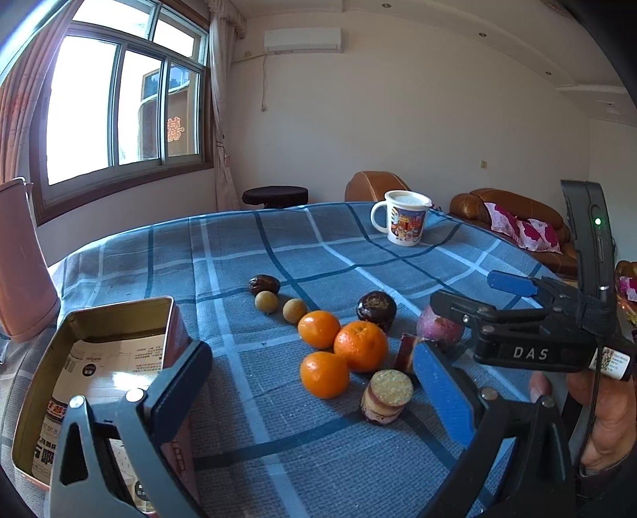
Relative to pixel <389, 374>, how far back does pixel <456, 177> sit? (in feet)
6.7
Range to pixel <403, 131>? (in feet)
6.8
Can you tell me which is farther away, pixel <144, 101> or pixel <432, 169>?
pixel <432, 169>
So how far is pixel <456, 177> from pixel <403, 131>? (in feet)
2.5
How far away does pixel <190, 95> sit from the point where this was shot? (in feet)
5.3
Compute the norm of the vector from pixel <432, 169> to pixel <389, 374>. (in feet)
8.8
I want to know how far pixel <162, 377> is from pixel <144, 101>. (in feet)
6.4
